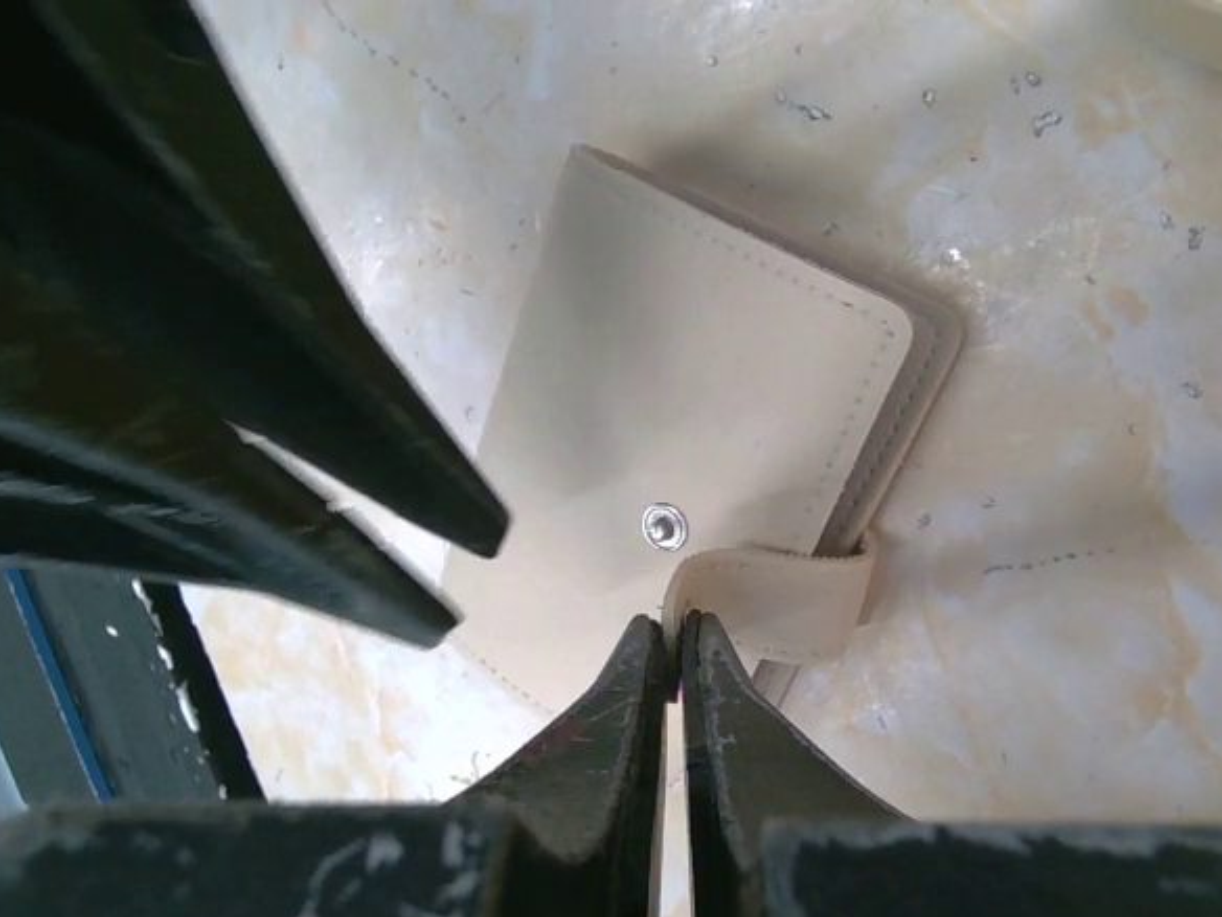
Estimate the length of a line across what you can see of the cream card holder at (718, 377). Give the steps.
Physical size ~ 7.5 cm
Opposite edges: (494, 401), (860, 535)
Size in the image = sqrt((860 - 494)**2 + (535 - 401)**2) = 390 px
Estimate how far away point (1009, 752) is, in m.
0.162
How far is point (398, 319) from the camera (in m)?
0.209
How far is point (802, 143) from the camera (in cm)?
15.7
